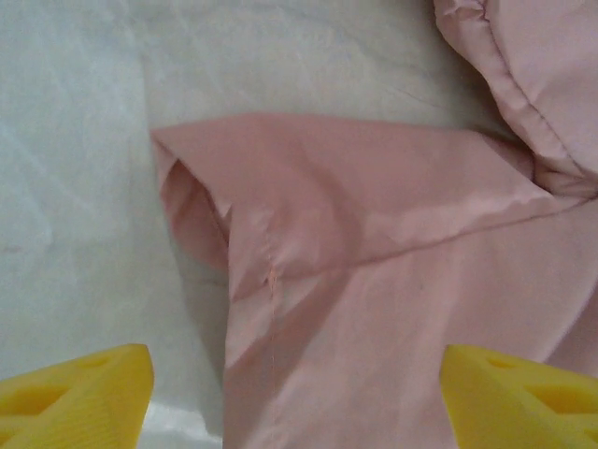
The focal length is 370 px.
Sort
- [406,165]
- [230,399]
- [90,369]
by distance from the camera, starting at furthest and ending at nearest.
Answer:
[406,165]
[230,399]
[90,369]

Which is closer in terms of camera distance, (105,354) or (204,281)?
(105,354)

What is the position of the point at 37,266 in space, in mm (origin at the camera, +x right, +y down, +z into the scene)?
(-91, 14, 130)

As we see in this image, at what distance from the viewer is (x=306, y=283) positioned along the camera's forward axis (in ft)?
0.418

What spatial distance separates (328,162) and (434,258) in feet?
0.189

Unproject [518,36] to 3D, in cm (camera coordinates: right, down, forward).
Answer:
(9.3, -7.8, 15.0)

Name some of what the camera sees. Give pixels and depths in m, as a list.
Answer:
- pink shorts (392,243): 0.139 m

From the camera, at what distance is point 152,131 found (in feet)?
0.452

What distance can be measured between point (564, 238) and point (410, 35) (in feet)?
0.391

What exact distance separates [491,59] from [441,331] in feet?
0.383

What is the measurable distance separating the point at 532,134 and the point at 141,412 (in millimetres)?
185

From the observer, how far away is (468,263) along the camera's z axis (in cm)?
15.1

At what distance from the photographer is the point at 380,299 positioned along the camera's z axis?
13.8 centimetres

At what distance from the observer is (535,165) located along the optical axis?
18.1 centimetres

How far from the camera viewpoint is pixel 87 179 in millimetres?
132

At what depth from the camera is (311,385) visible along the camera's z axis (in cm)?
12.9

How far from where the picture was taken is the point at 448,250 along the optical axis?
148 mm

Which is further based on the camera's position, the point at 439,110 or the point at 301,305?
the point at 439,110
